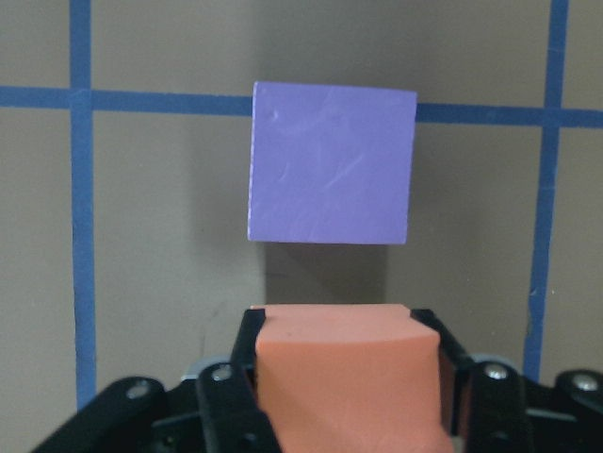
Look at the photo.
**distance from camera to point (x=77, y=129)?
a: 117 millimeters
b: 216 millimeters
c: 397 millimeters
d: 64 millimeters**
b

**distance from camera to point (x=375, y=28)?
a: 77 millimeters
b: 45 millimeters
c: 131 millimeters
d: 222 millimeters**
d

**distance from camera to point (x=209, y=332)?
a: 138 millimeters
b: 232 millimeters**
b

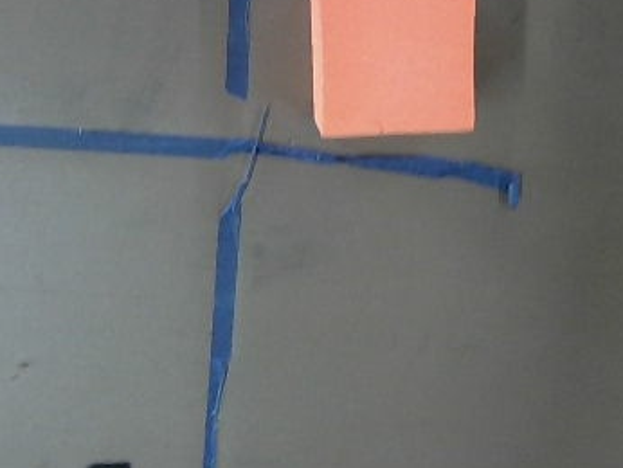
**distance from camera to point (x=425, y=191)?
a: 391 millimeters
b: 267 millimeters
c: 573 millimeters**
a

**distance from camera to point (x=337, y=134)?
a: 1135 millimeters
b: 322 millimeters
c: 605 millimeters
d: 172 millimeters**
b

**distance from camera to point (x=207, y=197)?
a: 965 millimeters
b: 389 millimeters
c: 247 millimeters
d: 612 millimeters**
b

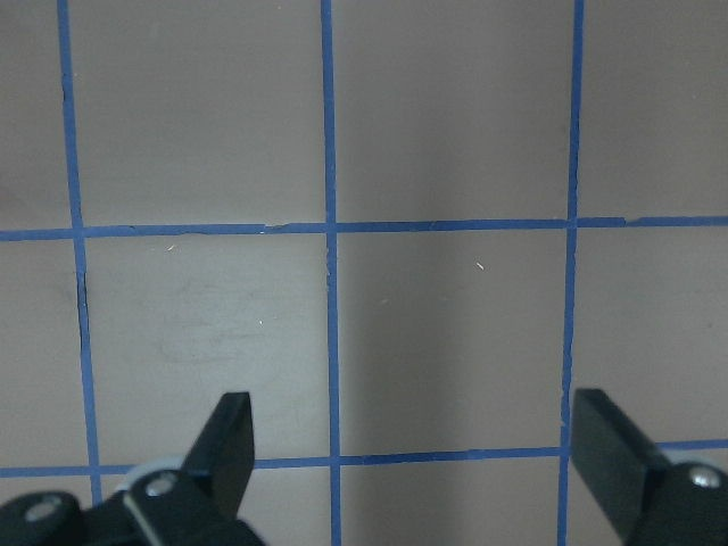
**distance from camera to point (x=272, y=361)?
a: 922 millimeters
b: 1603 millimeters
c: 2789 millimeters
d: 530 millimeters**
d

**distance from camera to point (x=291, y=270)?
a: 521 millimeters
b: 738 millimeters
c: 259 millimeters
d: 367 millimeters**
a

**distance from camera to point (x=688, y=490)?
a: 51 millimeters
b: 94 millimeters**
b

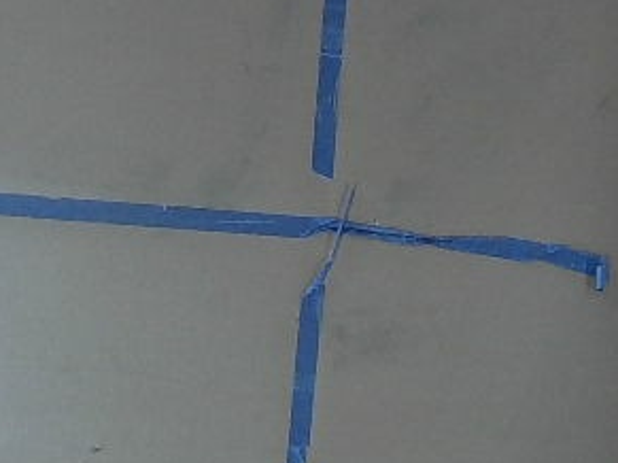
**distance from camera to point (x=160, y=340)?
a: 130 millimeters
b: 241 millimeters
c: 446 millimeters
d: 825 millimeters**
c

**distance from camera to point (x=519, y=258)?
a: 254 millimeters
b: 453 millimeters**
b

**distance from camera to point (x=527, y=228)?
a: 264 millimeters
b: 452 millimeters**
b

